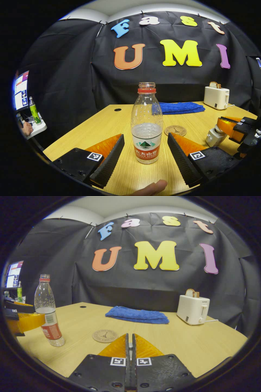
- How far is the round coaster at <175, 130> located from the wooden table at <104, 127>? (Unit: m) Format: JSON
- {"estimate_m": 0.297}
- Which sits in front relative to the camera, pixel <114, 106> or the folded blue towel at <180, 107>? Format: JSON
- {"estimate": "folded blue towel at <180, 107>"}
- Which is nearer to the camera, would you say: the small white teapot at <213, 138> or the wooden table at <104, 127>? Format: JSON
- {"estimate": "small white teapot"}
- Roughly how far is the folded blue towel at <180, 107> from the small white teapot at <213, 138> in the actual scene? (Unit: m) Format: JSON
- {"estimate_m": 0.315}
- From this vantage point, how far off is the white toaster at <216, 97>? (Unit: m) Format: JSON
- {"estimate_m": 0.346}
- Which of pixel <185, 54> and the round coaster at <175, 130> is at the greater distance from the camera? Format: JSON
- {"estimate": "pixel <185, 54>"}
